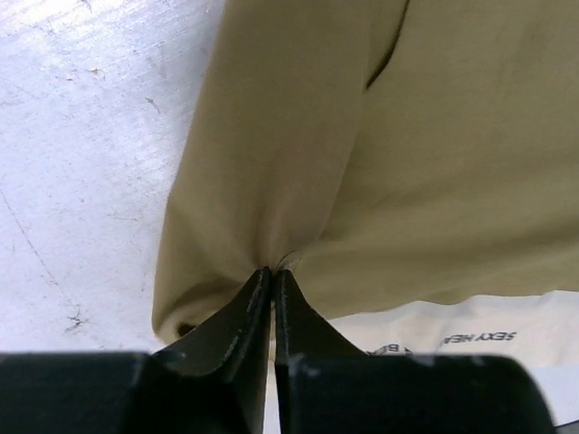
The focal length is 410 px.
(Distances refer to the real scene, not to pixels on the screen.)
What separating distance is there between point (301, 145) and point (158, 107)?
0.05m

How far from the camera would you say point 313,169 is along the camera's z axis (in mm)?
140

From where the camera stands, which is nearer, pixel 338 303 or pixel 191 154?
pixel 191 154

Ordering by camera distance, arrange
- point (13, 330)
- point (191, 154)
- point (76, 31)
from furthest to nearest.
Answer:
point (13, 330) → point (191, 154) → point (76, 31)

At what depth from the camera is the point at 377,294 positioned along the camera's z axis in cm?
18.9

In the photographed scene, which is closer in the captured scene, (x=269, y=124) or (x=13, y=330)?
(x=269, y=124)

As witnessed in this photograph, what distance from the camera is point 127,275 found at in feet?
0.55

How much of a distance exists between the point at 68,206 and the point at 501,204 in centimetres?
16.8

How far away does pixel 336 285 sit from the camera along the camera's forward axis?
7.17 inches

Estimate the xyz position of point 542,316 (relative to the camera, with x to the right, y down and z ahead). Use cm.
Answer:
(14.0, 5.5, 22.3)

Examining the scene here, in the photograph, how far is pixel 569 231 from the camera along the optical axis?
182 mm

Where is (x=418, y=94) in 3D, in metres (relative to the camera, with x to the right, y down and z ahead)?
(0.042, -0.040, 0.134)

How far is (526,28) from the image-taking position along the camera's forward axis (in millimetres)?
126

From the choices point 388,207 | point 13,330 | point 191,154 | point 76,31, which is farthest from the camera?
point 13,330

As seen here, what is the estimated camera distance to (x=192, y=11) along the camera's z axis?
0.372 ft

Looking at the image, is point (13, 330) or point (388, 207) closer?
point (388, 207)

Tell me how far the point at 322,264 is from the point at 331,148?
0.186 ft

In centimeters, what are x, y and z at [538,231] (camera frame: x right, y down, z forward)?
(11.1, 0.6, 18.0)

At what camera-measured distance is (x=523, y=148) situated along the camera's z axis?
15.3 cm

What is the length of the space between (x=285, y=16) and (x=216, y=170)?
0.05 m

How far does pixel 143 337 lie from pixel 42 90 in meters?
0.12

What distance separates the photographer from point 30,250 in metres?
0.15

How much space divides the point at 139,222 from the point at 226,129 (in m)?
0.05
